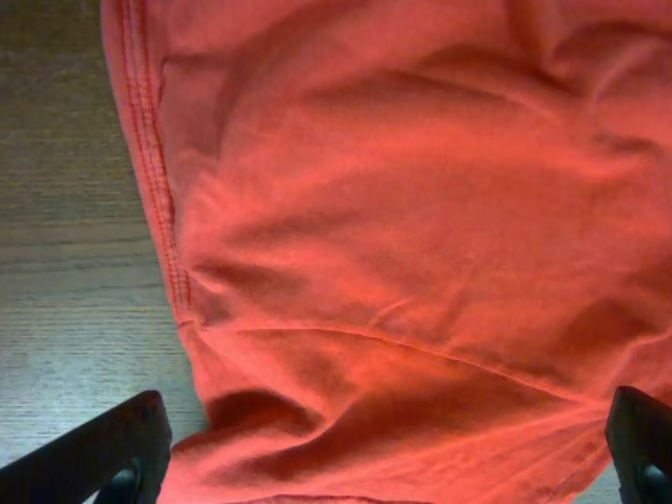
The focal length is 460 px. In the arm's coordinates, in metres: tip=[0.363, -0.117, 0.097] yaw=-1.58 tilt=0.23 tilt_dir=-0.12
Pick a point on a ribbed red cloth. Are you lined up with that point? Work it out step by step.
Ribbed red cloth: pixel (492, 195)
Spot straight below the gripper: (383, 276)
Offset right in the image ≈ 0.047 m
Offset up in the image ≈ 0.035 m
Image right, in the arm's axes = (cos(yaw), sin(yaw)) = (cos(-1.58), sin(-1.58)) = (-0.009, -1.000)
Image up, in the arm's axes = (-sin(yaw), cos(yaw)) = (1.000, -0.009)
Move = offset right × image right + offset up × image up = 0.047 × (-0.009, -1.000) + 0.035 × (1.000, -0.009) = (0.035, -0.047) m
Target = tip + move = (0.363, -0.117) + (0.035, -0.047) = (0.398, -0.164) m
Distance to move = √(0.035² + (-0.047)²) = 0.059 m
Lined up (within 0.02 m)? 0.059 ≥ 0.02, so no
